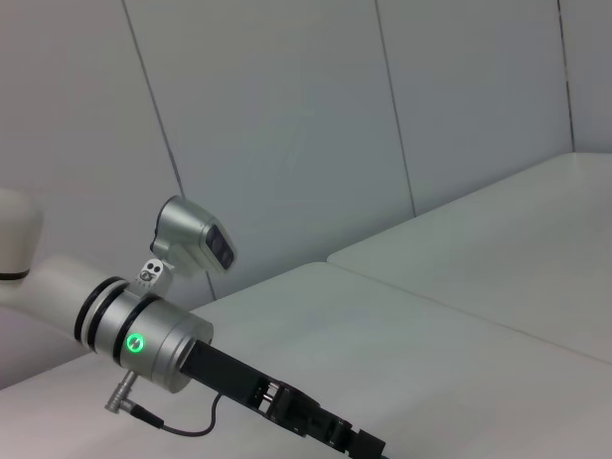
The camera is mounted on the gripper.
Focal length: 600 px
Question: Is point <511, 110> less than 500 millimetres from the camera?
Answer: no

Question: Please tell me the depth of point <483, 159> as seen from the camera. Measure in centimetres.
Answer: approximately 112.5 centimetres

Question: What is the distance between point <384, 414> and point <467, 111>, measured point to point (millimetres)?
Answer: approximately 702 millimetres

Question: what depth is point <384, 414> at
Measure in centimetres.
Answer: approximately 53.6 centimetres

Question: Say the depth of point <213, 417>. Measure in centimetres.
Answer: approximately 56.6 centimetres

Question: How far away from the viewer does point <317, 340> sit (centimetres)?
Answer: approximately 71.1 centimetres

